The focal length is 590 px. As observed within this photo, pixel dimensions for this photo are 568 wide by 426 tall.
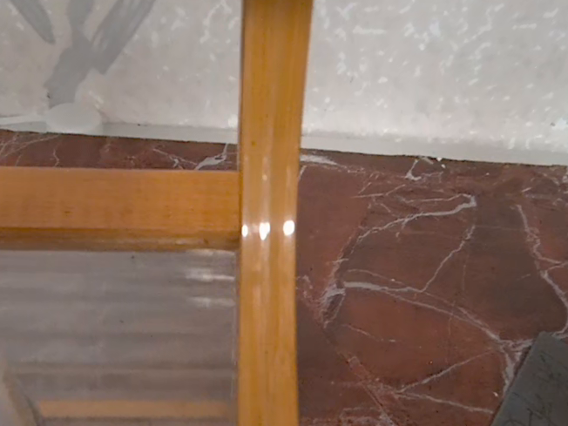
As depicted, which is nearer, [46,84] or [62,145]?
[62,145]

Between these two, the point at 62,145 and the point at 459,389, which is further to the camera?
the point at 62,145

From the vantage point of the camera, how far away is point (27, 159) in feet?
1.295

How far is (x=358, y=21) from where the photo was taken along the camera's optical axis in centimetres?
41.3

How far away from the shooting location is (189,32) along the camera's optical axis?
1.363 feet

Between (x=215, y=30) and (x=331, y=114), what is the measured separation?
0.345ft

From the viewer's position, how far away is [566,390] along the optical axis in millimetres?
307

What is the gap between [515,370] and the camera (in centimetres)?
31.5

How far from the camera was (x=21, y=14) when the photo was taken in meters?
0.406

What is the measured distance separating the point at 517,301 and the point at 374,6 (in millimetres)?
201

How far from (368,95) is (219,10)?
12.2 centimetres

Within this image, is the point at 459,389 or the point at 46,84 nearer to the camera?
the point at 459,389

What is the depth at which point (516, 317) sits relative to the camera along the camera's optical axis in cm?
34.0

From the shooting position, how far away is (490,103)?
45.4 cm

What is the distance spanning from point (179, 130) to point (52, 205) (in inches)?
11.88

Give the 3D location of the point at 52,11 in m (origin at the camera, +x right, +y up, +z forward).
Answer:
(-0.156, 0.124, 0.405)

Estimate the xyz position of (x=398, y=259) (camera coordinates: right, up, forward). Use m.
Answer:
(0.070, -0.028, 0.363)

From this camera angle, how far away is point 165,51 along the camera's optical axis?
424 millimetres

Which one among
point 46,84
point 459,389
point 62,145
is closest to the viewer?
point 459,389

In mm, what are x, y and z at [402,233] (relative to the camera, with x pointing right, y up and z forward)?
(75, -14, 377)

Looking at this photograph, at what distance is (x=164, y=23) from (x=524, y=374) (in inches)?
12.06

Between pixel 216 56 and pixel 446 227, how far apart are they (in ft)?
0.635

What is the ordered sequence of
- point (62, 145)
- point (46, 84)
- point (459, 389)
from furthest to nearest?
point (46, 84) → point (62, 145) → point (459, 389)
